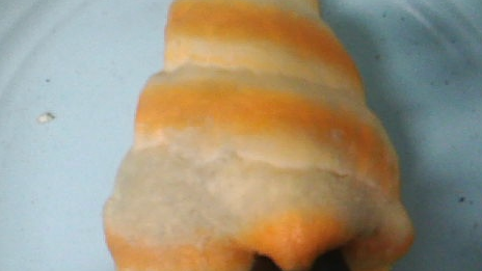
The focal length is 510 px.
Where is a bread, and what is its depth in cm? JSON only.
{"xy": [261, 154], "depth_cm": 11.0}
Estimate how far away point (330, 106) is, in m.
0.120
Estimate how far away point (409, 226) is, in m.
0.126
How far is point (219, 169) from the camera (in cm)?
11.0
